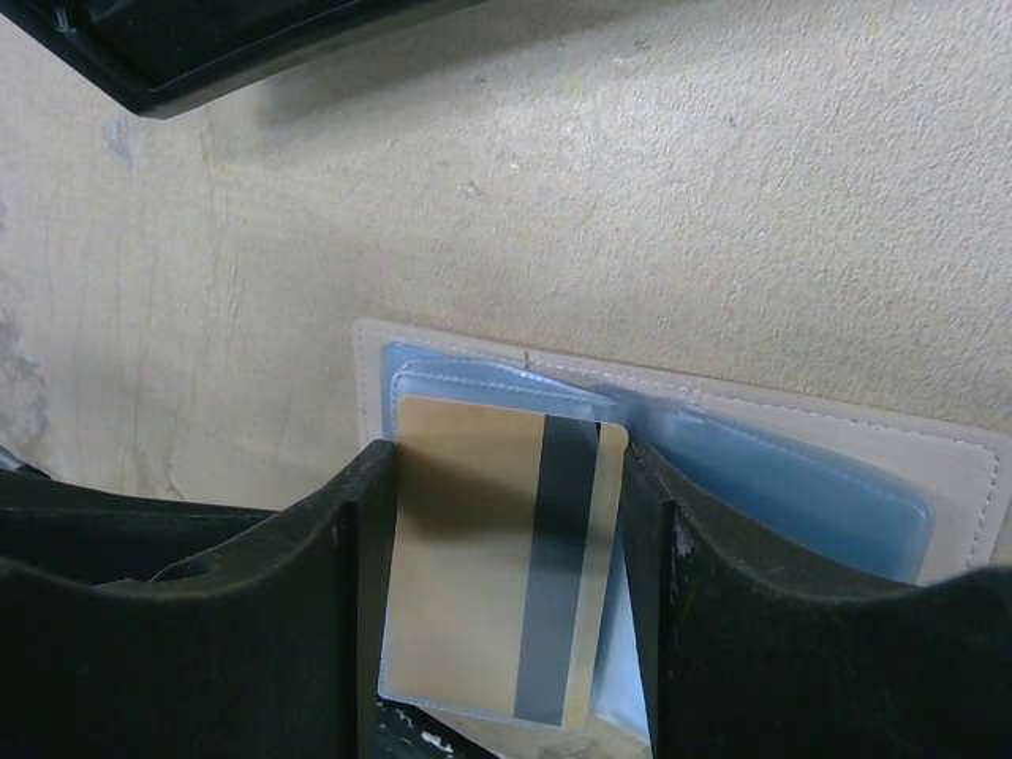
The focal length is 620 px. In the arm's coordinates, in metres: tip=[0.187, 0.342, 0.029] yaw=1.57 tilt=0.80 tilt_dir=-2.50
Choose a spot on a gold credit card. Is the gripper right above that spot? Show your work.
Gold credit card: at (508, 502)
Going straight down, the gripper lands at: (511, 453)
Offset right in the image ≈ 0.002 m
Offset up in the image ≈ -0.011 m
Image right, in the arm's axes = (cos(yaw), sin(yaw)) = (cos(1.57), sin(1.57)) = (0.001, 1.000)
Image up, in the arm's axes = (-sin(yaw), cos(yaw)) = (-1.000, 0.001)
Move = offset right × image right + offset up × image up = 0.002 × (0.001, 1.000) + (-0.011) × (-1.000, 0.001) = (0.011, 0.002) m
New position = tip + move = (0.187, 0.342) + (0.011, 0.002) = (0.198, 0.344) m
Distance to move = √(0.011² + 0.002²) = 0.011 m
Lined up (within 0.02 m)? 0.011 < 0.02, so yes
